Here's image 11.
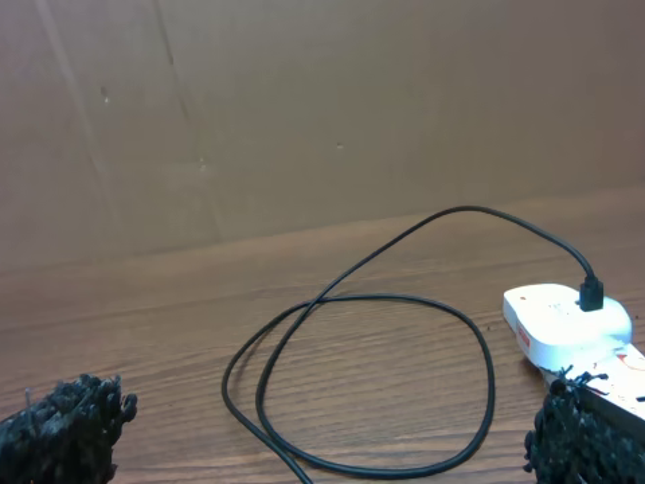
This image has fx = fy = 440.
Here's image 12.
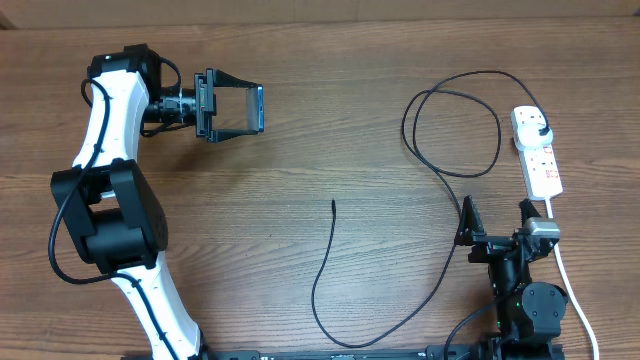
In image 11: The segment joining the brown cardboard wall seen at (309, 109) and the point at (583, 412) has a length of 21.3 inches.
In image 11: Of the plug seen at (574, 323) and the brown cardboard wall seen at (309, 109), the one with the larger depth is the brown cardboard wall.
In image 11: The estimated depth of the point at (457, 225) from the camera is 22.6 inches.
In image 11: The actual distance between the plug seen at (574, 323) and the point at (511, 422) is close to 3.2 inches.
